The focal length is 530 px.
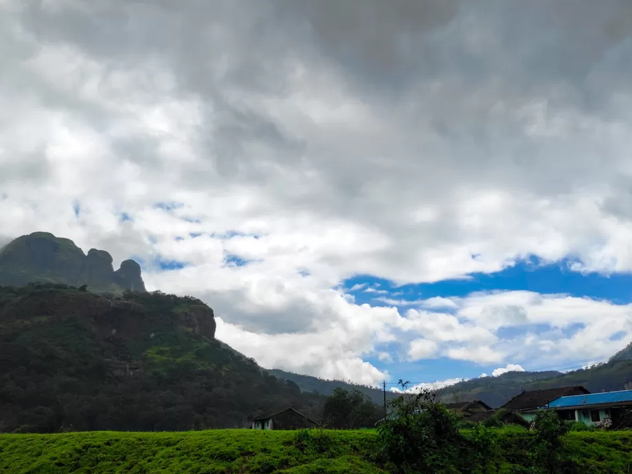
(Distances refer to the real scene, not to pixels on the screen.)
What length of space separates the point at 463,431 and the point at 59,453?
690 inches

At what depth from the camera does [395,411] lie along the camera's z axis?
2239 cm

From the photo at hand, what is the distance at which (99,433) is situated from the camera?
2567 centimetres

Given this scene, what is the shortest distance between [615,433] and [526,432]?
15.4 ft

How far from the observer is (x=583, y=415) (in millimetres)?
50912

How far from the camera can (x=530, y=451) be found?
2217 cm

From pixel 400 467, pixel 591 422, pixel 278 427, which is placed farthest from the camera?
pixel 278 427

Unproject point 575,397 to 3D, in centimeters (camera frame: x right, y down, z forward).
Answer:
(2847, 1773, 5749)

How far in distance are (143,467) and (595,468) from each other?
18.0 m

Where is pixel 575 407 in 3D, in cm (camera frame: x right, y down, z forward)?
(2533, 1668, 5115)

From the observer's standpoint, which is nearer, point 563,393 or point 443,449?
point 443,449

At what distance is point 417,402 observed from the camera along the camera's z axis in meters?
22.4

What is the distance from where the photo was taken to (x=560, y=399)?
190 ft

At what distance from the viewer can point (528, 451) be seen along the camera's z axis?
73.0 ft

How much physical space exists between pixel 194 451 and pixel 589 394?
175 feet

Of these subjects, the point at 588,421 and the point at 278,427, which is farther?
the point at 278,427

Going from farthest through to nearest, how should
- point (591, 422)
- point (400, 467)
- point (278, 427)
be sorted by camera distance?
point (278, 427) > point (591, 422) > point (400, 467)

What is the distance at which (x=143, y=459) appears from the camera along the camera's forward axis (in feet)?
72.7

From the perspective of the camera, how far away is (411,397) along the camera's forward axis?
22.6 metres

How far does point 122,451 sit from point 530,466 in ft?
55.6

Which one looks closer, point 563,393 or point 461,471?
point 461,471

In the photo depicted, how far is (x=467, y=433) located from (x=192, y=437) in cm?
1207

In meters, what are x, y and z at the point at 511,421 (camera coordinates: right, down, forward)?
(20.61, 19.45, 55.42)
